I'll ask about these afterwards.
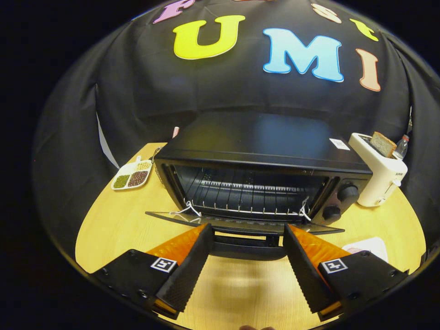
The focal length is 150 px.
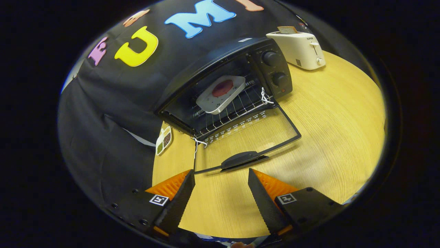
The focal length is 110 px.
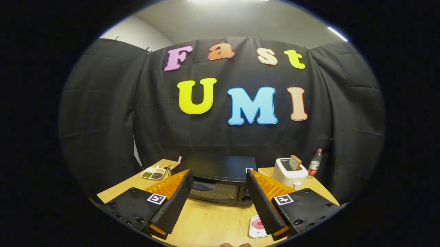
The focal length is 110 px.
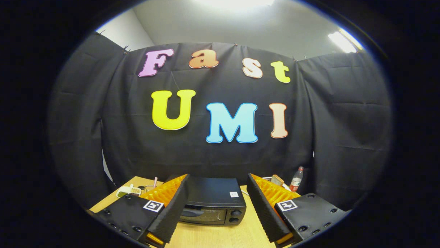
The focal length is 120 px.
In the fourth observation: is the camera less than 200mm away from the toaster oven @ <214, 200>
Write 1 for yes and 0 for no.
0
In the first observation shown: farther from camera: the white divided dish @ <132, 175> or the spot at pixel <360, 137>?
the white divided dish @ <132, 175>
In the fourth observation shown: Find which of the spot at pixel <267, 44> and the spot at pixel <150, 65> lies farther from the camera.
the spot at pixel <267, 44>
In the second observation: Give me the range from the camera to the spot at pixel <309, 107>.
approximately 191mm
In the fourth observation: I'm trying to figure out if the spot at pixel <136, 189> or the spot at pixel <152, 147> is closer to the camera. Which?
the spot at pixel <136, 189>
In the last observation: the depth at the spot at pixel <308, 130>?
approximately 749mm
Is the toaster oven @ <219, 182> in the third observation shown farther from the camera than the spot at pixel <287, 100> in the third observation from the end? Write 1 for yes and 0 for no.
1
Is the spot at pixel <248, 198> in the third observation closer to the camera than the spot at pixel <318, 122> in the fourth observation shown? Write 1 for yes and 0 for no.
1
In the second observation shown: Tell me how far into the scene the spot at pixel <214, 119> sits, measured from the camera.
approximately 300mm
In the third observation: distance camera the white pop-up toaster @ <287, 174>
approximately 352mm
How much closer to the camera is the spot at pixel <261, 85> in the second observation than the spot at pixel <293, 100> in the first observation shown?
277mm
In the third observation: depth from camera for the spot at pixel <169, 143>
approximately 845mm
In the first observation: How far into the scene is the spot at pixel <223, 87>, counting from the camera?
approximately 534mm
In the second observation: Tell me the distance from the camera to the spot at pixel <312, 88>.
approximately 208mm
